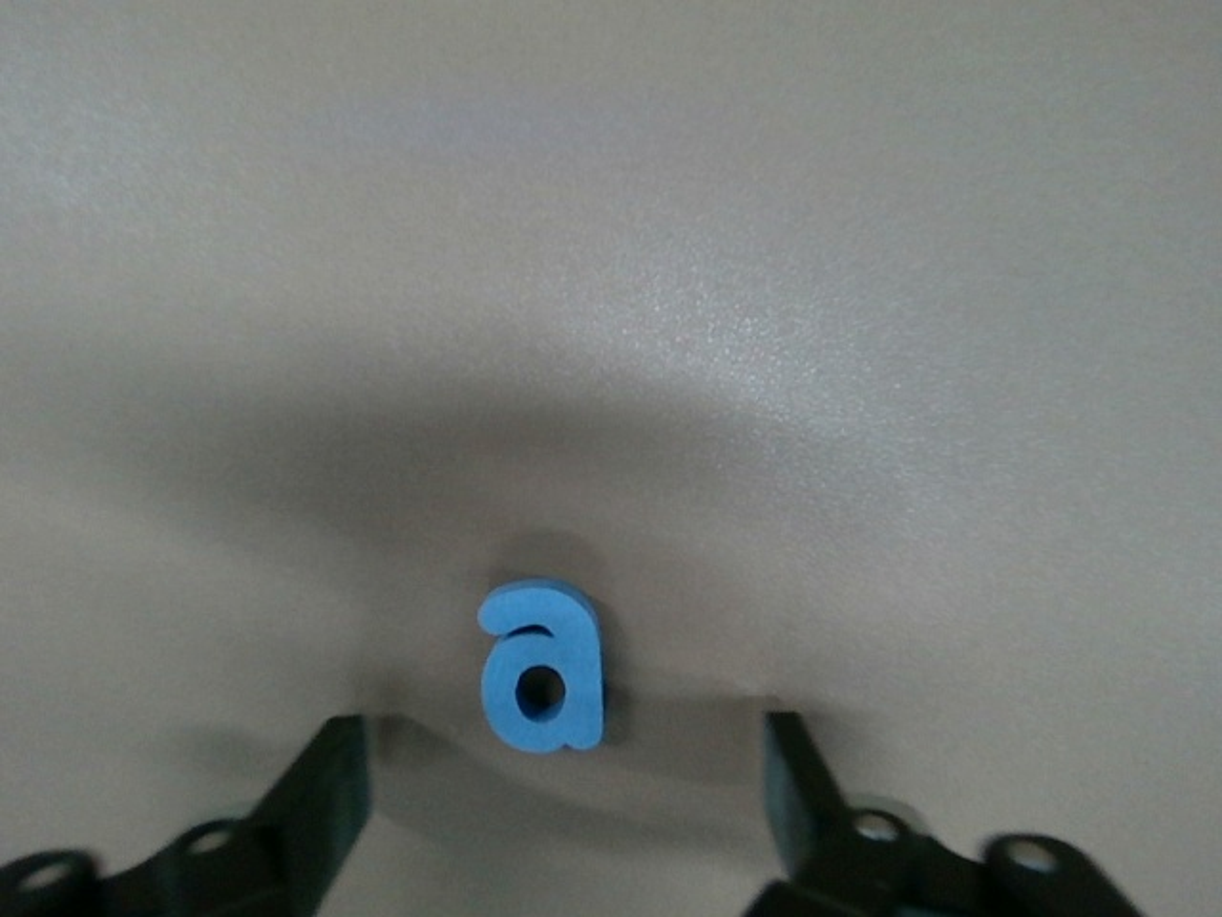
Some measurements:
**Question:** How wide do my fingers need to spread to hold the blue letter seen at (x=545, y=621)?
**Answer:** Side to side, the width of the blue letter seen at (x=545, y=621) is about 2.1cm.

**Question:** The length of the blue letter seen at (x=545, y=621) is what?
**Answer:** At full length, the blue letter seen at (x=545, y=621) measures close to 3.2cm.

